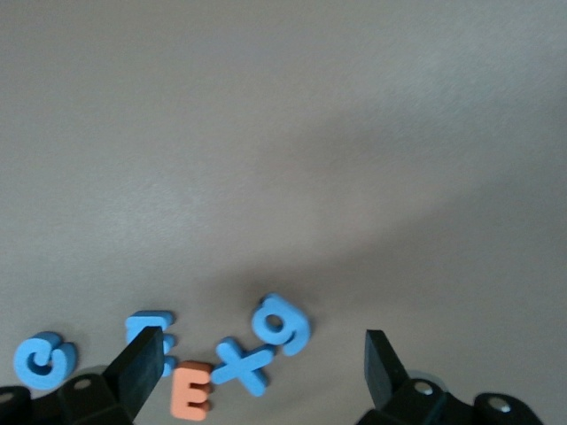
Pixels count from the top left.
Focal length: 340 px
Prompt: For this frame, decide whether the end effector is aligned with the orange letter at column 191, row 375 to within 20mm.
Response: no

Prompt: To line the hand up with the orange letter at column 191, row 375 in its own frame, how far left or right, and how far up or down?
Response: 4.4cm left, then 3.2cm down

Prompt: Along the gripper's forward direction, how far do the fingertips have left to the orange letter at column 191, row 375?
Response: 2.8cm

